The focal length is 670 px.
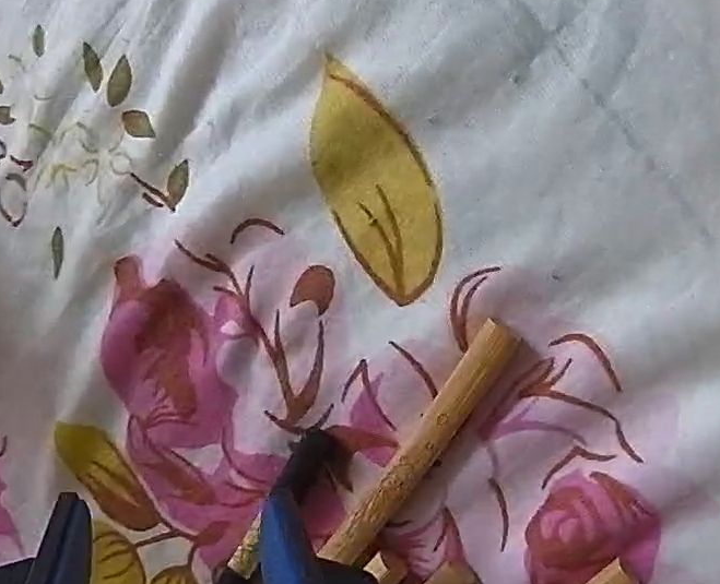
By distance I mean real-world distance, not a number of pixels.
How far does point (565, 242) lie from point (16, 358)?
14.8 centimetres

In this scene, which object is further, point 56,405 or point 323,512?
point 56,405

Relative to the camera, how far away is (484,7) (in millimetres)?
126

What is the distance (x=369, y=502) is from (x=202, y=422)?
4.6cm

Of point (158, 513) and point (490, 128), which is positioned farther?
point (158, 513)

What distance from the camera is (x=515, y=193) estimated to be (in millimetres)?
128

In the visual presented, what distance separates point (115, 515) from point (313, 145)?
0.361 feet

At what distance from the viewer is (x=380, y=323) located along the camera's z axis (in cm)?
13.9

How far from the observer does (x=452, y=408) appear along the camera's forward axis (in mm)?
132

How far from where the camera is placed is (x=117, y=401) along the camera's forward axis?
0.531 ft

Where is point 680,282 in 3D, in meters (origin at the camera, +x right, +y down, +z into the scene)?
(0.062, -0.003, 0.118)

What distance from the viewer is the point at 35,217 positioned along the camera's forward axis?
6.60 inches

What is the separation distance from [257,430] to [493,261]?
0.214ft

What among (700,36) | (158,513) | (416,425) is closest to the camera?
(700,36)

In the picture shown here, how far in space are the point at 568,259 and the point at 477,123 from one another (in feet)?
0.101

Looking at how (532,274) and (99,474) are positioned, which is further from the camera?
(99,474)

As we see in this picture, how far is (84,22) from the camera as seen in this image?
156 millimetres

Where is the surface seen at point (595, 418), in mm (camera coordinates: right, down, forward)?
(47, 23, 126)

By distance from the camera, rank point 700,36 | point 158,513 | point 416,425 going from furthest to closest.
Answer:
1. point 158,513
2. point 416,425
3. point 700,36

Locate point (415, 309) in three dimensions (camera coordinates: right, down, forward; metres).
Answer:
(0.011, 0.003, 0.136)

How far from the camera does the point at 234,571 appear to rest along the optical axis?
15.3 cm

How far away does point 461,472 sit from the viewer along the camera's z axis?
135mm

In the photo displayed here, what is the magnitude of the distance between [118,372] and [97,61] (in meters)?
0.081
